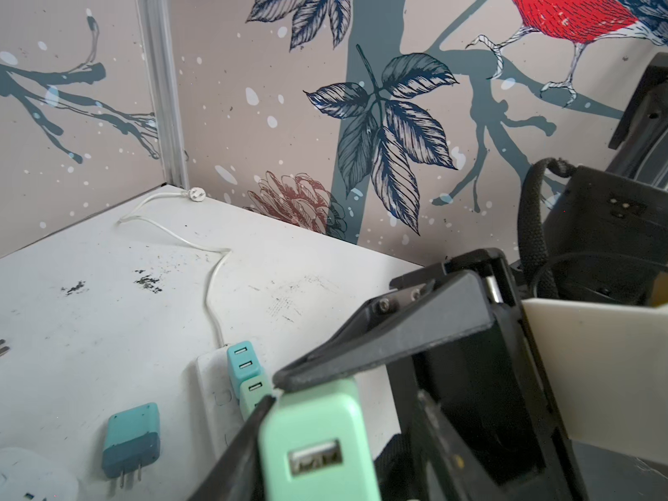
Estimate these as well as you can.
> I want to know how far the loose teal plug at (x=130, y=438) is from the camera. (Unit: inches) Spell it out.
eleven inches
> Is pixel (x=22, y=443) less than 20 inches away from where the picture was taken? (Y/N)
Y
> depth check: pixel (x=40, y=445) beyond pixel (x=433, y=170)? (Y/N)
N
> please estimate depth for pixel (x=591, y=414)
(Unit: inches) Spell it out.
four inches
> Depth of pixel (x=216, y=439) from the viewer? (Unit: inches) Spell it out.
eleven inches
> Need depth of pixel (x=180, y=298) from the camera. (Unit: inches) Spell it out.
seventeen inches
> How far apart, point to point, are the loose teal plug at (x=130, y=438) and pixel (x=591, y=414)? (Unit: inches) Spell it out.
fourteen inches
